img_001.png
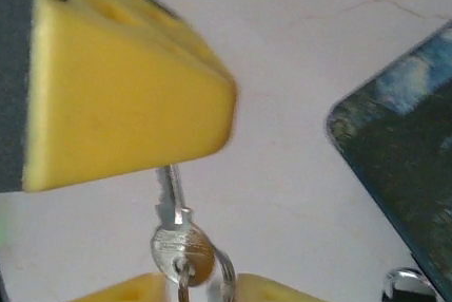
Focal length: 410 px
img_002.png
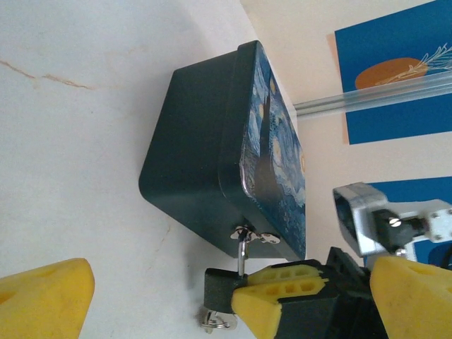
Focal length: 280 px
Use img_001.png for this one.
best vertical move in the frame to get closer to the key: up
